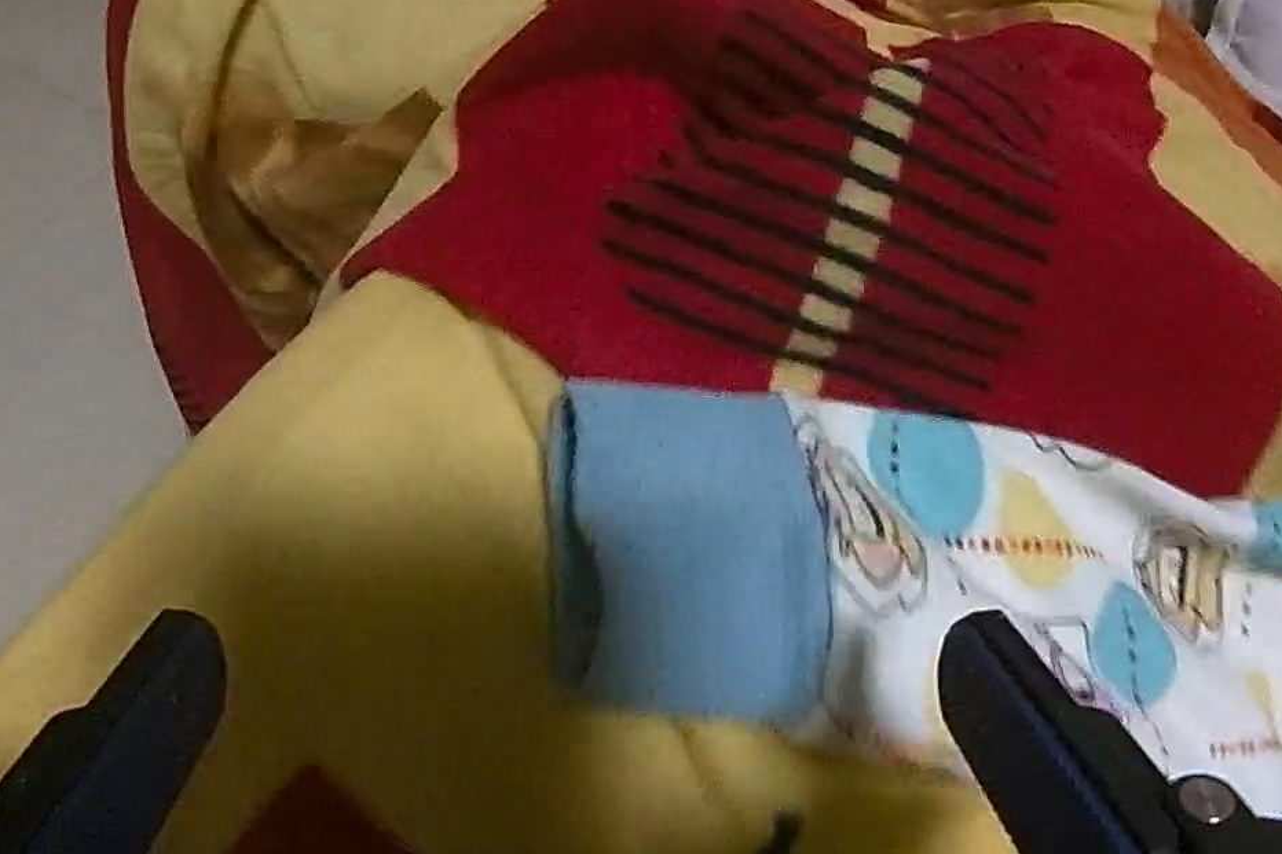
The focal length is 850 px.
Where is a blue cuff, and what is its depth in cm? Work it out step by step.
Pixel: (688, 546)
Opposite edges: (552, 546), (830, 565)
Apparent size = sqrt((830 - 552)^2 + (565 - 546)^2) = 279 px
Actual size ≈ 4.9 cm
Distance from the camera = focal length * actual size / apparent size = 850 * 4.9 / 279 = 14.9 cm
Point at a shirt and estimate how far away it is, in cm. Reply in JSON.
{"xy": [1279, 627], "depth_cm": 15.9}
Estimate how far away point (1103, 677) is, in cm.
14.9
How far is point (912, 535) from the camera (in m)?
0.158
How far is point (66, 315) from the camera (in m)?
0.773
